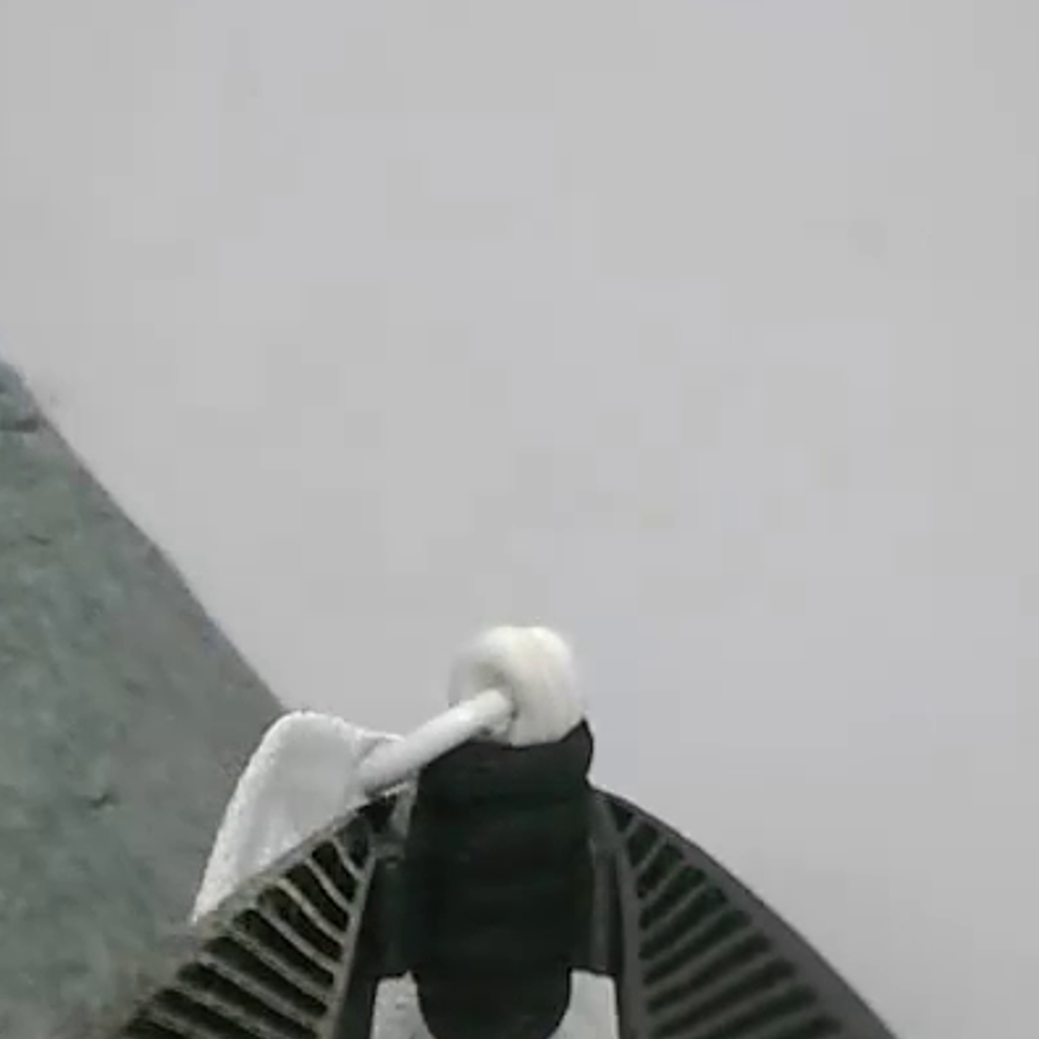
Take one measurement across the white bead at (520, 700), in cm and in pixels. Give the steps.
Real size ≈ 1.2 cm
Edges: (520, 628), (520, 743)
Size in pixels = 743 - 628 = 115 px
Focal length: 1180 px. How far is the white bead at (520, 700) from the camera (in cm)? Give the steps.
Depth = focal length * real size / size in pixels = 1180 * 1.2 / 115 = 12.3 cm
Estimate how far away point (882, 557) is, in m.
0.39
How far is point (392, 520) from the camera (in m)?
0.47
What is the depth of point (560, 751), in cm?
12.3
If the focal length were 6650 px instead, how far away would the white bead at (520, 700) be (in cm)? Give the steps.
Depth = focal length * real size / size in pixels = 6650 * 1.2 / 115 = 69.4 cm
